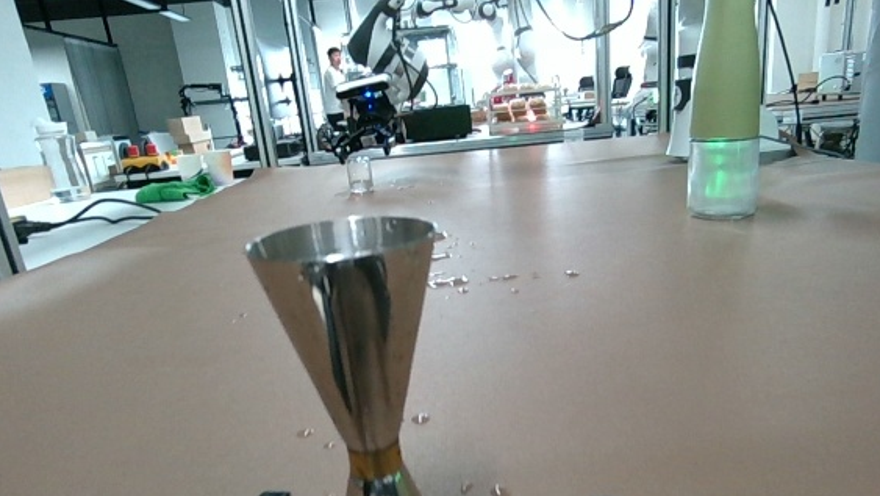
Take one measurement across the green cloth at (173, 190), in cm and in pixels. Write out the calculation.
Physical span ~ 16.9 cm
Opposite edges: (136, 198), (212, 183)
Apparent span = sqrt((212 - 136)**2 + (198 - 183)**2) = 77 px
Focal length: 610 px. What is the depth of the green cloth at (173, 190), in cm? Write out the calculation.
Distance = focal length * physical span / apparent span = 610 * 16.9 / 77 = 133.9 cm
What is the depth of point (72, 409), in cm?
34.3
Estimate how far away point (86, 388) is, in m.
0.37
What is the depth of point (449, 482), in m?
0.25
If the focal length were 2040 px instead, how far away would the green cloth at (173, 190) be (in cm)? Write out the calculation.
Distance = focal length * physical span / apparent span = 2040 * 16.9 / 77 = 447.7 cm
